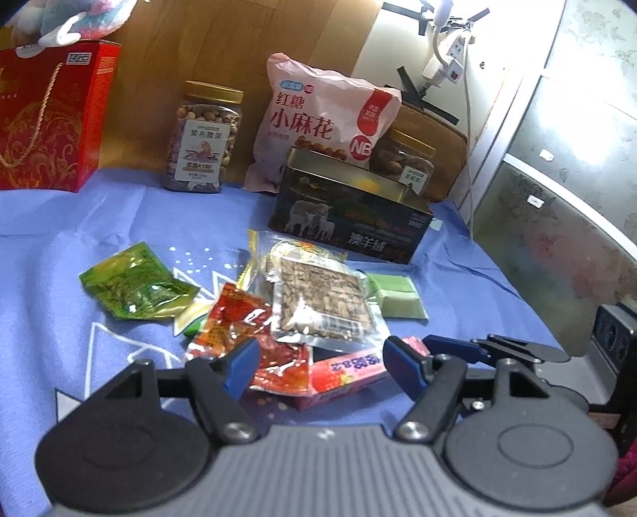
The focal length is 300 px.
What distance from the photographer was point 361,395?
207 millimetres

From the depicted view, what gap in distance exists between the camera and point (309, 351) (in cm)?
18.6

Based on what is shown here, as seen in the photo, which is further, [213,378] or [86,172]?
[86,172]

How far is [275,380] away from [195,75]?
451mm

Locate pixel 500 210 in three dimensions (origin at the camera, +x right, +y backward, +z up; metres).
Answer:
(0.432, -0.634, 0.157)

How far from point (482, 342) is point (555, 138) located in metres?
0.606

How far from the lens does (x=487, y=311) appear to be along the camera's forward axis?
38.9cm

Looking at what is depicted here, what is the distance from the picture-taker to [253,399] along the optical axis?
171 mm

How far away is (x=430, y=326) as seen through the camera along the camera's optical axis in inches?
12.10

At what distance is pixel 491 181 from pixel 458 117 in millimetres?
184

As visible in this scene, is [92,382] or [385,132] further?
[385,132]

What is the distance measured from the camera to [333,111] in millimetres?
418

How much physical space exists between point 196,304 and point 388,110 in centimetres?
45.5

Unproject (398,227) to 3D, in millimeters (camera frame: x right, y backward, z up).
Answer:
(95, -380, 60)

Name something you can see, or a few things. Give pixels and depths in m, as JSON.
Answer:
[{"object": "red packet", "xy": [239, 318], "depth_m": 0.185}]

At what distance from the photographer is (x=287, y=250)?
0.270 metres

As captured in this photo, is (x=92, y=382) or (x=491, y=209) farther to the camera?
(x=491, y=209)

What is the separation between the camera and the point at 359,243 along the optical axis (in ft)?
1.282
